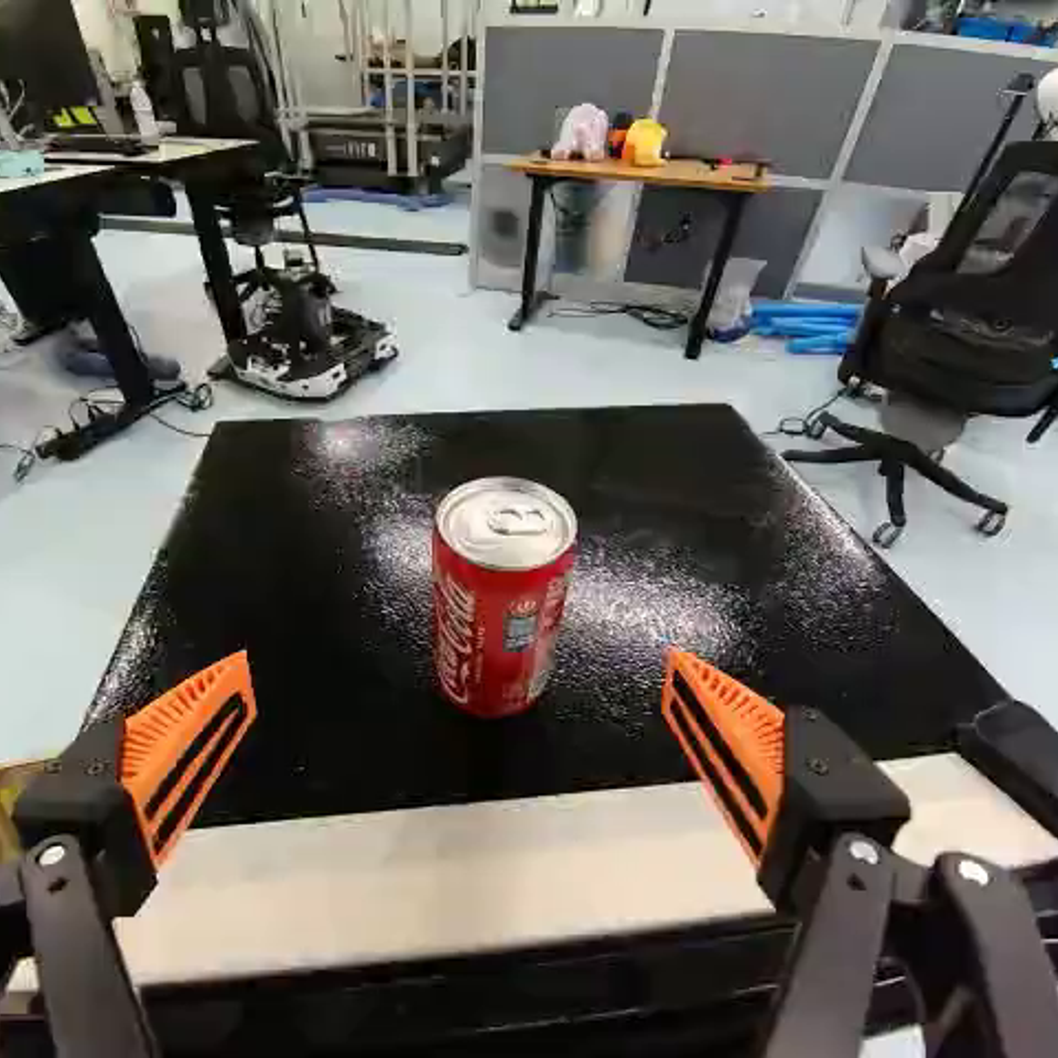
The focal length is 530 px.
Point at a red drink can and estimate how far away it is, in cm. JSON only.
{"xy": [499, 607], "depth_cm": 20.4}
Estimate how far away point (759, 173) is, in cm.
221.7
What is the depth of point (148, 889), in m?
0.12
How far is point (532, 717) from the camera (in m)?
0.26
